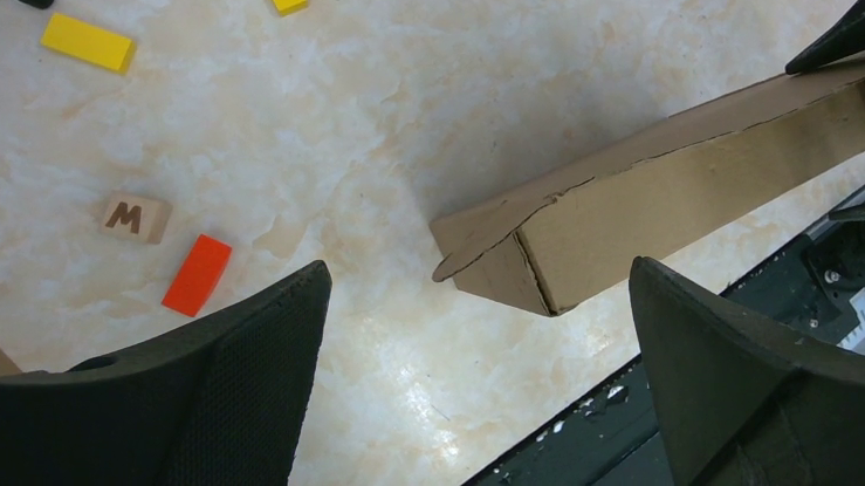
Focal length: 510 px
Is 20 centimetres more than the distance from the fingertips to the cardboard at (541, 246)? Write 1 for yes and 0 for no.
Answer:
1
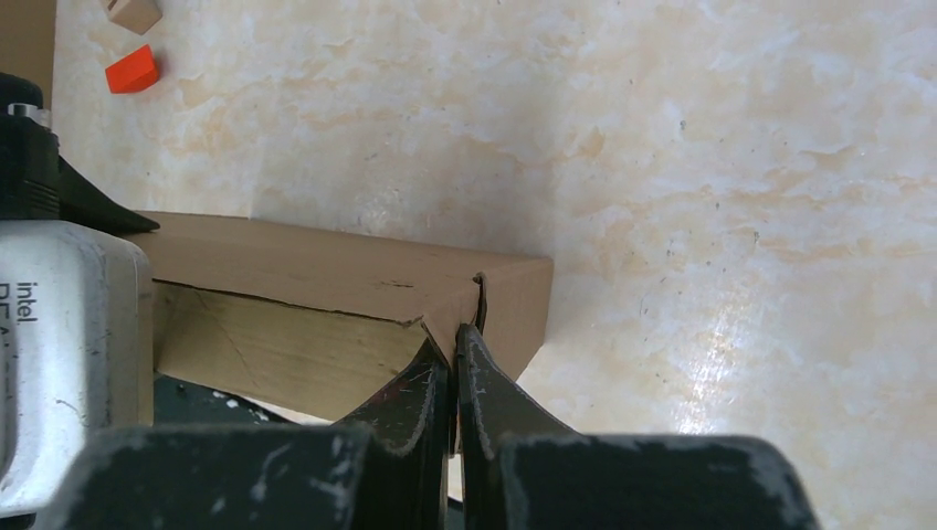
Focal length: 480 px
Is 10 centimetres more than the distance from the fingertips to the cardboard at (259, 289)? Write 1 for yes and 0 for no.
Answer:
1
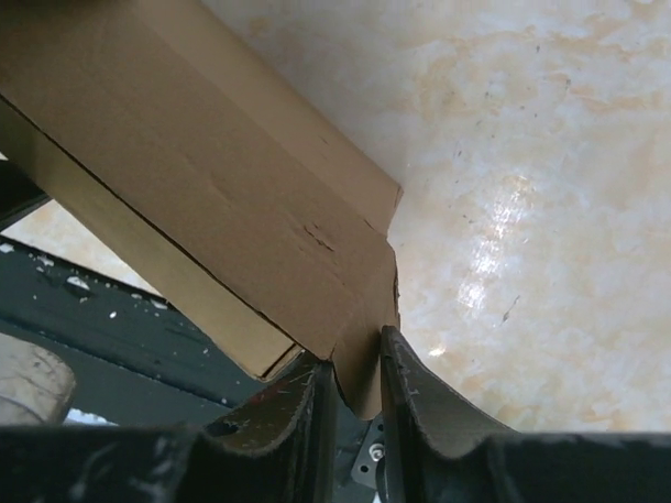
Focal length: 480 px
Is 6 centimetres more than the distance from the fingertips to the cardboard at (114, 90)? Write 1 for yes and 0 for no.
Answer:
0
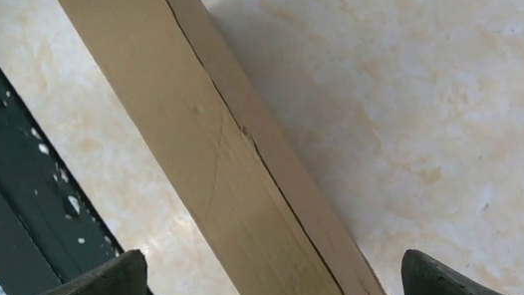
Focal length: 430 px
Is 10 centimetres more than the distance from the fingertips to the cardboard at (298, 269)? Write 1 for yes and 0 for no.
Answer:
1
